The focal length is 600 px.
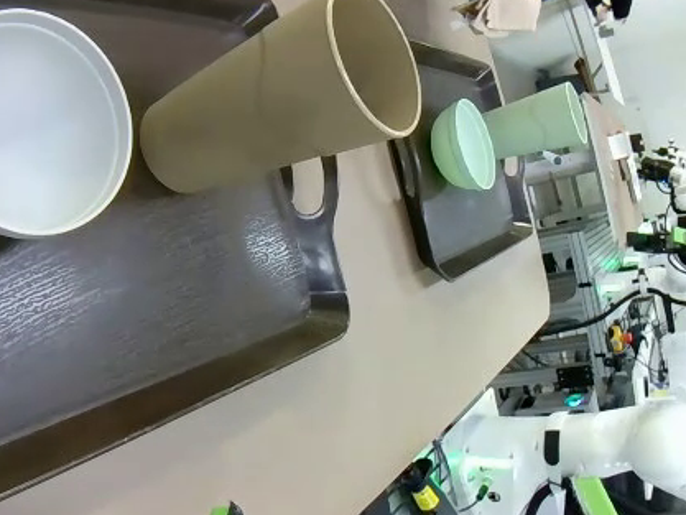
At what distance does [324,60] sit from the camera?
294mm

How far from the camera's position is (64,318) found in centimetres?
31.9

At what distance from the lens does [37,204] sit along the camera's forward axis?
28.6 cm

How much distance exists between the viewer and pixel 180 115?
366 mm

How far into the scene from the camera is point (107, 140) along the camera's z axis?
1.021ft

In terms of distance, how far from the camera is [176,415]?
1.181ft

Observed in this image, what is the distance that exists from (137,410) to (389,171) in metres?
0.492

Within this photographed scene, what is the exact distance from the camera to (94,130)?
0.311 m

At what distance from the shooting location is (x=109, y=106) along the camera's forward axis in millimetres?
317

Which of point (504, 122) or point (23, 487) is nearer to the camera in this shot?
point (23, 487)

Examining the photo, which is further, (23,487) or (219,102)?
(219,102)

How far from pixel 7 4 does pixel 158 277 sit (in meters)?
0.208

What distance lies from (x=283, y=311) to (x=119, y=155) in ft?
0.790

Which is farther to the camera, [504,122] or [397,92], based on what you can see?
[504,122]

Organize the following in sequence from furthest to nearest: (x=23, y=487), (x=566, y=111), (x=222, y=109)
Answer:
(x=566, y=111) → (x=222, y=109) → (x=23, y=487)

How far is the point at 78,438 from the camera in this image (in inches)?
11.90

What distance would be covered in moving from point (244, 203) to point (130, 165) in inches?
4.96

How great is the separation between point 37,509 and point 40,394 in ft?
0.210

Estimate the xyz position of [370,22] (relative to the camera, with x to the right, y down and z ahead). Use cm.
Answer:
(1.6, -14.6, 35.1)

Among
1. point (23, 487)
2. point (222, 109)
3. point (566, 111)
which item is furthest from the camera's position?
point (566, 111)

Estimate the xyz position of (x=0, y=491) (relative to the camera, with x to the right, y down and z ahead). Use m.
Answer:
(-0.171, 0.113, 0.247)

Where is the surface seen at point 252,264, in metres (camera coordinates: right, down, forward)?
(-0.075, 0.005, 0.493)

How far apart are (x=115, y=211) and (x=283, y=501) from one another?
0.275 metres
